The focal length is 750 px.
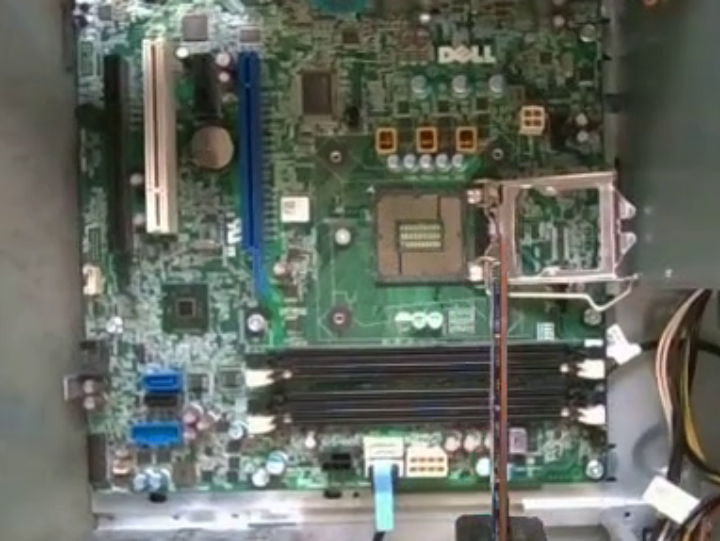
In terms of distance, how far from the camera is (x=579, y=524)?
1.125ft

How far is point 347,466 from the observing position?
341 millimetres

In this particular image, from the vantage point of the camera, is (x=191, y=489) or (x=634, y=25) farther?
(x=191, y=489)

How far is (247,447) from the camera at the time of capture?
356 millimetres

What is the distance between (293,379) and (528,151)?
15.2cm

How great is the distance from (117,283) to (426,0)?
19.5 cm

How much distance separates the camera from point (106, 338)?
1.193 feet

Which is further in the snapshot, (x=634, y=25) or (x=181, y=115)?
(x=181, y=115)

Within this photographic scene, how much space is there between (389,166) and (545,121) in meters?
0.076

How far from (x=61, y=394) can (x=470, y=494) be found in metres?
0.192

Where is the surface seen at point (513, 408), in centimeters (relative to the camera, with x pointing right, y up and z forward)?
(7.1, -6.4, 33.7)

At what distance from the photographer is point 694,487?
1.112 ft

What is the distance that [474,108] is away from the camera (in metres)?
0.347

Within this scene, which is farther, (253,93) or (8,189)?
(253,93)

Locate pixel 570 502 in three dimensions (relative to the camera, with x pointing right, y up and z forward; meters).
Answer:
(0.101, -0.112, 0.345)

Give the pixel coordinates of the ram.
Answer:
(498,398)

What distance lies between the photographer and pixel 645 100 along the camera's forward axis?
30.3 cm

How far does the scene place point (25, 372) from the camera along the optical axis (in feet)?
1.055
